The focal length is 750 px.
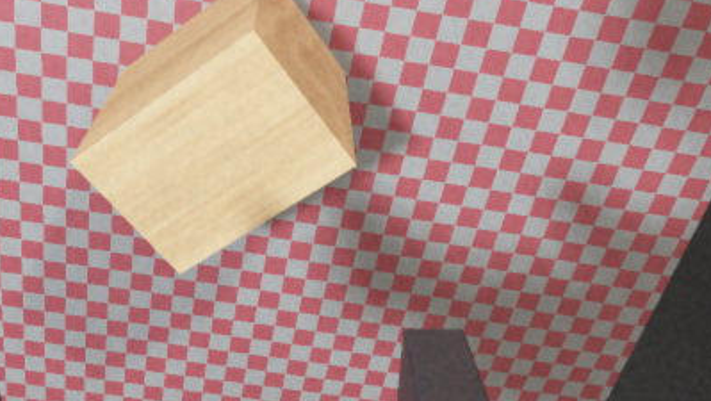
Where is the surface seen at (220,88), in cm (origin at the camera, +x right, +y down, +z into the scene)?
(-4.0, -3.3, 21.7)

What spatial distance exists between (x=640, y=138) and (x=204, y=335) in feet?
0.73

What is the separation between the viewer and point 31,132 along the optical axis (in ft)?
1.01

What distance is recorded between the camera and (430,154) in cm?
32.5

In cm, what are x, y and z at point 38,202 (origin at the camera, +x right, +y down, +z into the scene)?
(-14.2, 0.1, 32.5)

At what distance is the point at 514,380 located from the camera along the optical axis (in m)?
0.40

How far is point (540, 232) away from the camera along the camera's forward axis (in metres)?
0.35

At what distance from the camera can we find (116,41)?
291 mm

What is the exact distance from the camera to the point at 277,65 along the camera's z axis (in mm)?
215

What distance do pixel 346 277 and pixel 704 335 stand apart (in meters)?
1.26

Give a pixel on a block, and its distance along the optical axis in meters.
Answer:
(221, 123), 0.223 meters

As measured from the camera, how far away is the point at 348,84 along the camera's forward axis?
1.006ft

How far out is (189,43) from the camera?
0.826 ft
